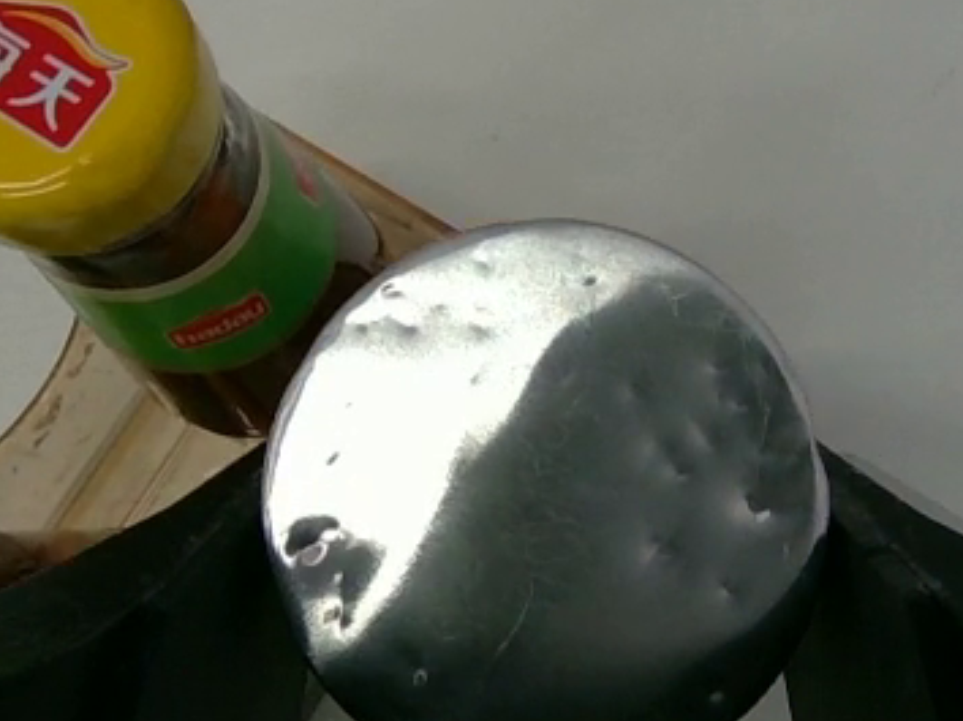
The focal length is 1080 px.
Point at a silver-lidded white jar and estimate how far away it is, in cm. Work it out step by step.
Pixel: (548, 496)
Endpoints: (287, 601), (807, 415)
Apparent size = √((807 - 287)² + (601 - 415)²) = 552 px
Real size ≈ 5.4 cm
Depth = focal length · real size / apparent size = 1080 · 5.4 / 552 = 10.6 cm
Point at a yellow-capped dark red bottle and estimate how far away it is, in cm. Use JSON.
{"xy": [91, 140], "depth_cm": 10.3}
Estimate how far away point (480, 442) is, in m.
0.104
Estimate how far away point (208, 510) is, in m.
0.109
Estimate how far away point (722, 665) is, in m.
0.101
